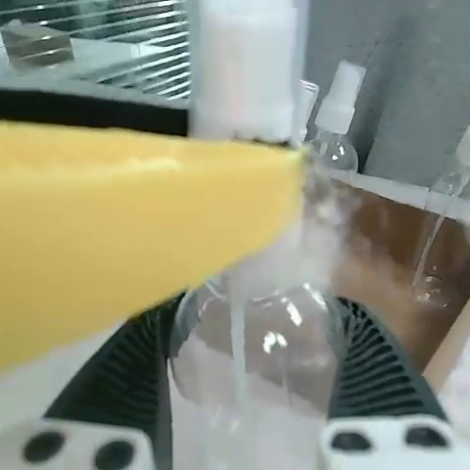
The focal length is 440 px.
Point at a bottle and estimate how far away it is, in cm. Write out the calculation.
Pixel: (334, 152)
Endpoints: (334, 168), (342, 62)
Span in pixels = sqrt((342 - 334)**2 + (168 - 62)**2) = 106 px
Real span ~ 7.8 cm
Depth = focal length * real span / span in pixels = 440 * 7.8 / 106 = 32.4 cm
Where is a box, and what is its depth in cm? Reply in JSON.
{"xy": [373, 274], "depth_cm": 36.5}
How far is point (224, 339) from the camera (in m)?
0.104
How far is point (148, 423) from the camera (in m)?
0.081
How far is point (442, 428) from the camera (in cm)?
7.7
